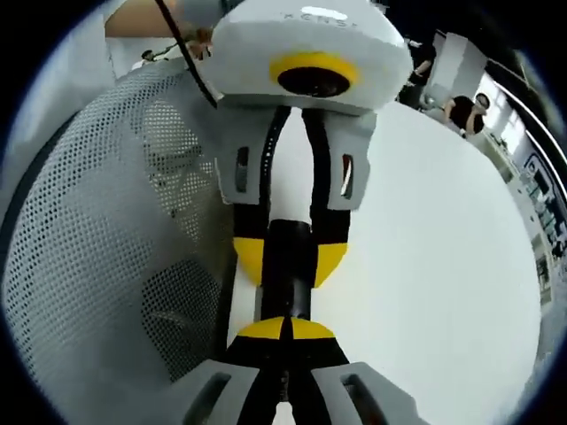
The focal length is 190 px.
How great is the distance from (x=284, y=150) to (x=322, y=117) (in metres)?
0.165

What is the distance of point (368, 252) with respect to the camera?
174 millimetres

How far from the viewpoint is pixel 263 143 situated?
0.309ft

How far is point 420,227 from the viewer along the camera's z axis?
19.6 cm

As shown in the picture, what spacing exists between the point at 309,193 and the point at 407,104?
7.449 ft

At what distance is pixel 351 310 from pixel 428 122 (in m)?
0.685

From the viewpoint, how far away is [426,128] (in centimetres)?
38.8

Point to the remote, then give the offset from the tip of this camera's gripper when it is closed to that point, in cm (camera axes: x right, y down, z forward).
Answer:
(288,283), offset (-0.9, -1.1, 1.1)

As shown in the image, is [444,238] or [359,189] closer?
[359,189]

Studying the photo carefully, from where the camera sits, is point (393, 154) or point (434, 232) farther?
point (393, 154)

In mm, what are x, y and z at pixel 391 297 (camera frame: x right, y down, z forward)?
(104, 71, 151)

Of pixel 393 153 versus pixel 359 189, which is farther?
pixel 393 153

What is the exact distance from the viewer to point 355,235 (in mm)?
184

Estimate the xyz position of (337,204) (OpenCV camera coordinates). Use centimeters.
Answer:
(3.2, -1.3, 11.1)

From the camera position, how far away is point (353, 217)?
0.638 ft

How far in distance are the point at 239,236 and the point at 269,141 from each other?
0.064m

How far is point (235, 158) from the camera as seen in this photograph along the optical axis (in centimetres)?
9.8

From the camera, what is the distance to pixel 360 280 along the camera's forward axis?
0.524 ft

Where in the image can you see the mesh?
(115, 230)
